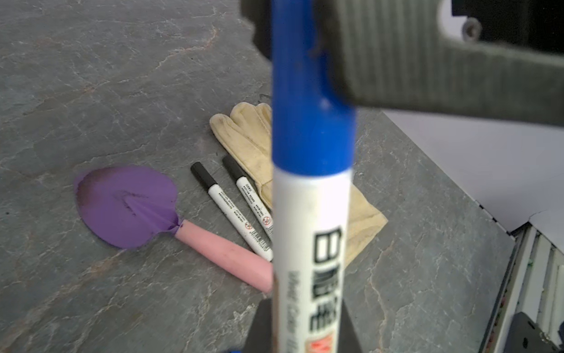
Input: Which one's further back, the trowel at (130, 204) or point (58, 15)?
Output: It's point (58, 15).
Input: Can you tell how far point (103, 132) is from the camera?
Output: 34.6 cm from the camera.
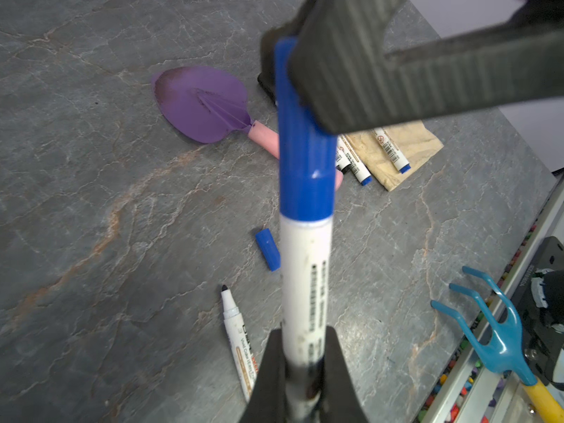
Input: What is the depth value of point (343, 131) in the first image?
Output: 4.3 cm, roughly.
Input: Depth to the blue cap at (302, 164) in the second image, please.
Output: 5.0 cm, roughly.
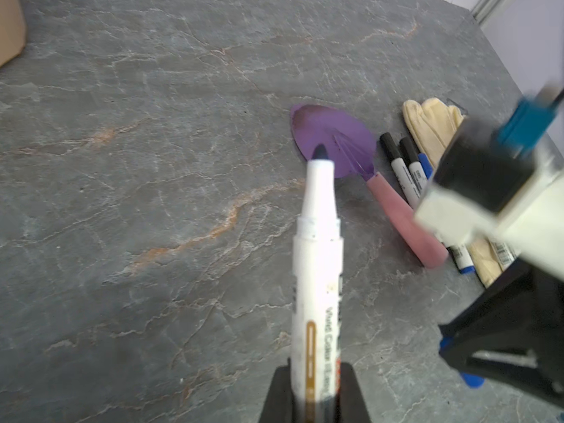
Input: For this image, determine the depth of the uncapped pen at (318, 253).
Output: Looks like 7.0 cm.
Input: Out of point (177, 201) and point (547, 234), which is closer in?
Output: The nearer one is point (547, 234).
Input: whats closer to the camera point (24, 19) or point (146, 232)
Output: Going with point (146, 232).
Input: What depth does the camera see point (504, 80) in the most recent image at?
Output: About 52.0 cm.
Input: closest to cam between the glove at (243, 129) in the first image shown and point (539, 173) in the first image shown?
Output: The glove at (243, 129) in the first image shown, it seems.
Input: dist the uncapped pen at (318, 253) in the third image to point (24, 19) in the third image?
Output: Approximately 33.4 cm.
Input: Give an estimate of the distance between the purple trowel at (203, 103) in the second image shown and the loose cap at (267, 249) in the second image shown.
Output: Looks like 13.8 cm.
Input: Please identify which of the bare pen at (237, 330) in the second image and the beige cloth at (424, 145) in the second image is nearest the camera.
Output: The bare pen, by the look of it.
